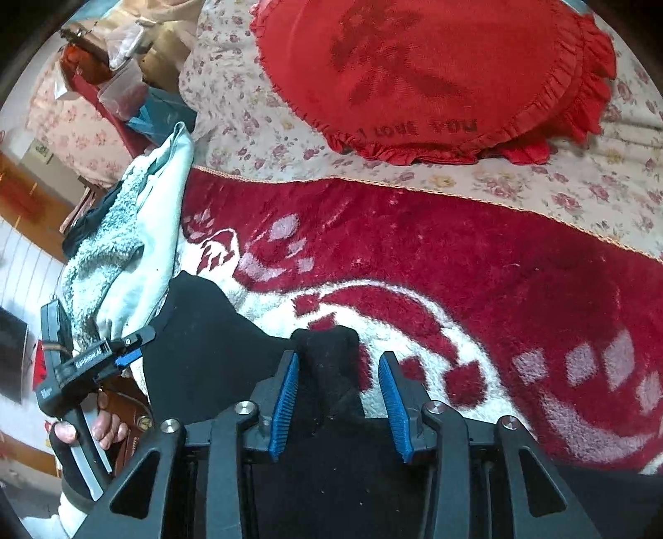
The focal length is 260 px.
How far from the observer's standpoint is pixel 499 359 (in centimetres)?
10.2

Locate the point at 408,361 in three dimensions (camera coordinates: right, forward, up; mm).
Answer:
(39, 125, -35)

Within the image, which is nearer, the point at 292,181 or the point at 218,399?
the point at 218,399

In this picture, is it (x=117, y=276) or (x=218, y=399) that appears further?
(x=117, y=276)

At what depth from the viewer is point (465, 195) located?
187 mm

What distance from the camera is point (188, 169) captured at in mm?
411

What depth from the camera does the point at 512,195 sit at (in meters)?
0.165

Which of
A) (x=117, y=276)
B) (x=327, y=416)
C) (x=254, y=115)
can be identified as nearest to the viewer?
(x=327, y=416)

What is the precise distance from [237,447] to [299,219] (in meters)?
0.197

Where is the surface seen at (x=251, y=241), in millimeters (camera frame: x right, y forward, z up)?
(-86, 258, 56)

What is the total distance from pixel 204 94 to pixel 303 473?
2.684ft

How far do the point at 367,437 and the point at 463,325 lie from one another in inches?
2.87

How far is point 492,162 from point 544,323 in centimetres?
19.4

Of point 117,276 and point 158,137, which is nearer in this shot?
point 117,276

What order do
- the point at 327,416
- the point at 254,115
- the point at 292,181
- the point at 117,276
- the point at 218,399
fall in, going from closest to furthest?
the point at 327,416
the point at 218,399
the point at 292,181
the point at 117,276
the point at 254,115

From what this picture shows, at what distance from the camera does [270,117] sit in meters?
0.401

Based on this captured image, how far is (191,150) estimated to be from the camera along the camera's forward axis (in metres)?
0.423

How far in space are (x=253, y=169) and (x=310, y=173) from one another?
0.170 m

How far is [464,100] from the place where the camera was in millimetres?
155

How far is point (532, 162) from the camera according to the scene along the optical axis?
17.8cm

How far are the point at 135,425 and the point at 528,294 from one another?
96.6 cm

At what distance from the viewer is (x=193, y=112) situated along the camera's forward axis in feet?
2.300

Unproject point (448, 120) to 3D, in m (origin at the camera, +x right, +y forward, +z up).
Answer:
(0.108, 0.182, 0.164)
